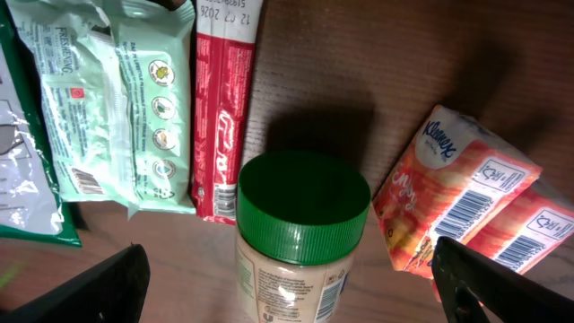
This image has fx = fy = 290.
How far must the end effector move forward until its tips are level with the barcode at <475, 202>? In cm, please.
About 3.2 centimeters along the axis.
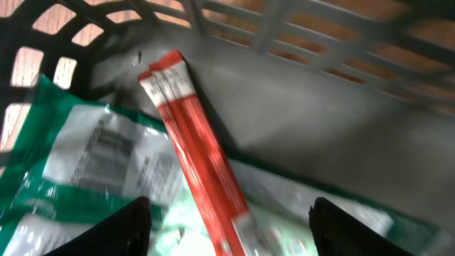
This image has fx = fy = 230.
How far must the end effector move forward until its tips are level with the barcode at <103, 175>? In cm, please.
About 4.5 centimeters along the axis.
